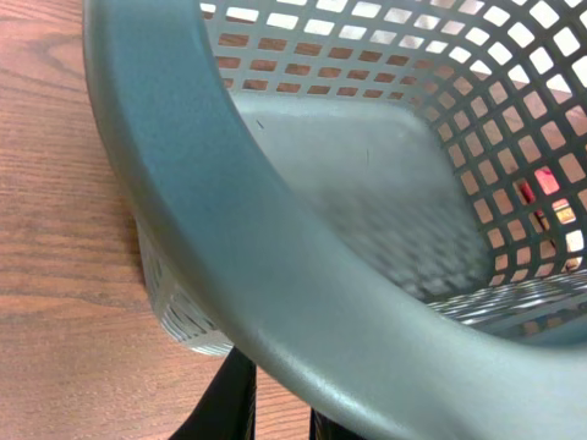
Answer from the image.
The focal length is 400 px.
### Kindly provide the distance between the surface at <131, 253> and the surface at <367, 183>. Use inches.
9.4 in

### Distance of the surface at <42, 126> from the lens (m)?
0.318 m

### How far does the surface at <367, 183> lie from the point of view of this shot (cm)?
41.5 cm

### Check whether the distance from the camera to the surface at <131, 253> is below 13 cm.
No

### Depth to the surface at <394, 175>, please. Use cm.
43.6 cm

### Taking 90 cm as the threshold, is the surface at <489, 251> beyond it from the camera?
No

